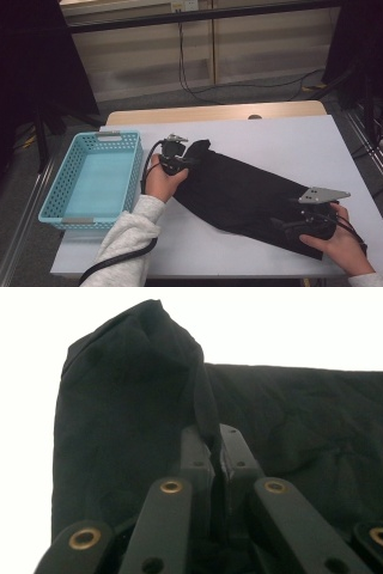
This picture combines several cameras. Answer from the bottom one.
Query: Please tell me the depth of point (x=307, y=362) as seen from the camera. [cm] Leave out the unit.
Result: 25.4
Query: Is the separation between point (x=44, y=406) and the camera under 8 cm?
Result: No.
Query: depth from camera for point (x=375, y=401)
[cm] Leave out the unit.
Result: 24.4
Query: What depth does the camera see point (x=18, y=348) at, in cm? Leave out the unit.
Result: 18.3
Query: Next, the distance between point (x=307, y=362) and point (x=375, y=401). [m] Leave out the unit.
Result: 0.070
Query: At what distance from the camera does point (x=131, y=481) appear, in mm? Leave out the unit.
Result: 133
